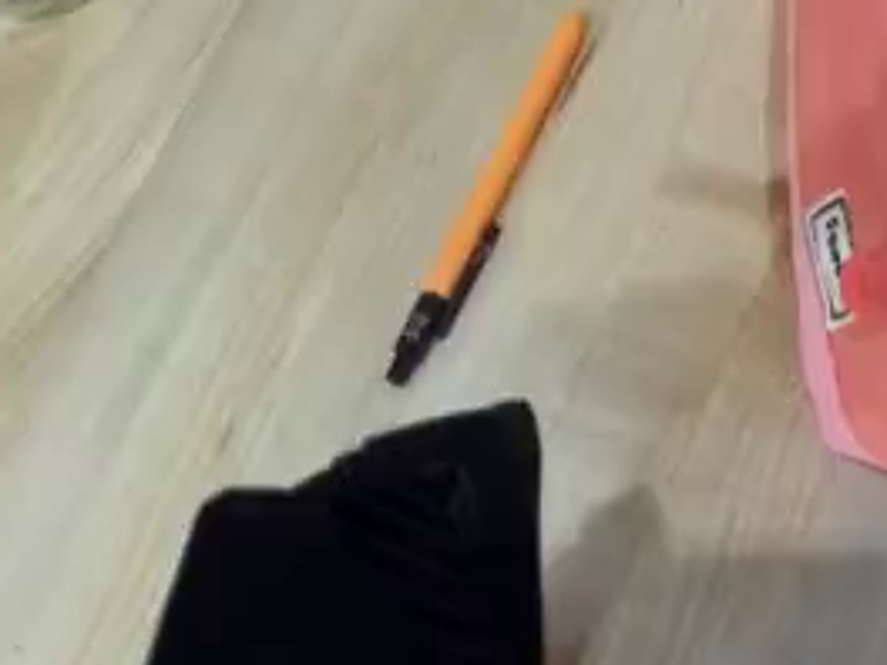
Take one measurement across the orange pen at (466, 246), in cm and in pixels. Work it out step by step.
Actual size ≈ 14.6 cm
Edge pixels: (394, 386), (586, 16)
Size in pixels = √((586 - 394)² + (386 - 16)²) = 417 px
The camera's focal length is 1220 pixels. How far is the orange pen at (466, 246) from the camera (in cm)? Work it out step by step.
Depth = focal length · actual size / size in pixels = 1220 · 14.6 / 417 = 42.7 cm
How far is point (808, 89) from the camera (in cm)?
35.4
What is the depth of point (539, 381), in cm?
40.6
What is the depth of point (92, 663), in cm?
41.5
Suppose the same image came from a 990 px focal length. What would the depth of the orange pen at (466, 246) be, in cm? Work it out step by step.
Depth = focal length · actual size / size in pixels = 990 · 14.6 / 417 = 34.7 cm
